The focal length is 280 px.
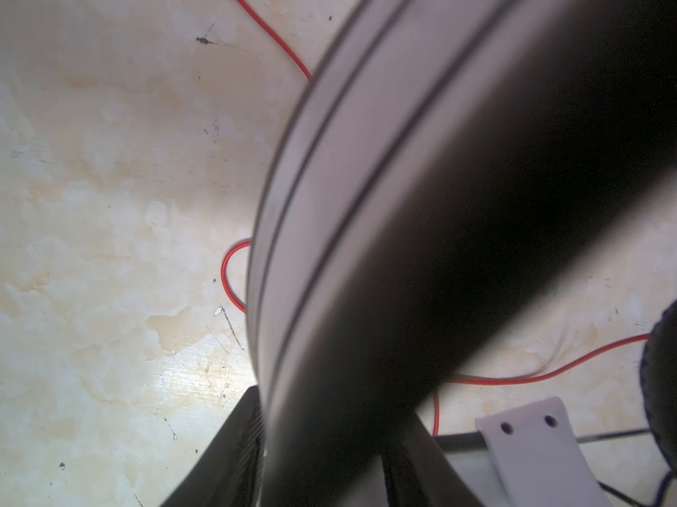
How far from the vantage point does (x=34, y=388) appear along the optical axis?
0.604ft

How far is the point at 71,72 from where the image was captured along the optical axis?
6.78 inches

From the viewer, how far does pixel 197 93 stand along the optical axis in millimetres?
190

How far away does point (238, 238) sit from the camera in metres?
0.204

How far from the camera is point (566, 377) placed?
0.899 ft

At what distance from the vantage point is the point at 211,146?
19.5 cm

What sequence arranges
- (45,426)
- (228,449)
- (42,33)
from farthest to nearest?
1. (45,426)
2. (42,33)
3. (228,449)

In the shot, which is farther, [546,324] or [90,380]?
[546,324]

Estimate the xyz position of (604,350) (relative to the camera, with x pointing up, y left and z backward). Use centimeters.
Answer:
(-8.2, -24.0, -28.1)

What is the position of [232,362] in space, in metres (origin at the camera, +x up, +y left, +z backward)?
(-0.076, 0.080, -0.211)

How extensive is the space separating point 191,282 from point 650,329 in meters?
0.408

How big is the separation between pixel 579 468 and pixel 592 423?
0.787ft

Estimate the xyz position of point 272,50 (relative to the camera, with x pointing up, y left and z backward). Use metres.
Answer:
(0.138, 0.049, -0.198)

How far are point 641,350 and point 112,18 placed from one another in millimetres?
505

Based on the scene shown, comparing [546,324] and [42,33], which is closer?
[42,33]

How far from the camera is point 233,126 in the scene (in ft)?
0.645

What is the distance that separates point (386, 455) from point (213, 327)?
0.539 ft

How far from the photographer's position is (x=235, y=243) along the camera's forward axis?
0.204 meters

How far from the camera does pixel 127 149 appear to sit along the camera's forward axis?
0.183 m

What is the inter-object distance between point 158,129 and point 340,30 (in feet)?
0.483

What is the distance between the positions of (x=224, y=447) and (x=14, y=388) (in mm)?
229

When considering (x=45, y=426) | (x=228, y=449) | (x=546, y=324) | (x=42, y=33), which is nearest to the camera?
(x=228, y=449)
